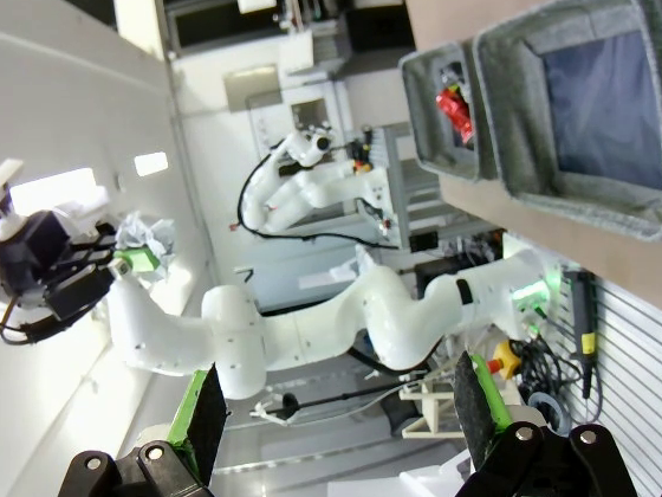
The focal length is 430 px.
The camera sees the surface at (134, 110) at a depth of 3.83 m.
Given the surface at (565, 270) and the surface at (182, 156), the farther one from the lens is the surface at (182, 156).
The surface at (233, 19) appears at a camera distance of 5.38 m.
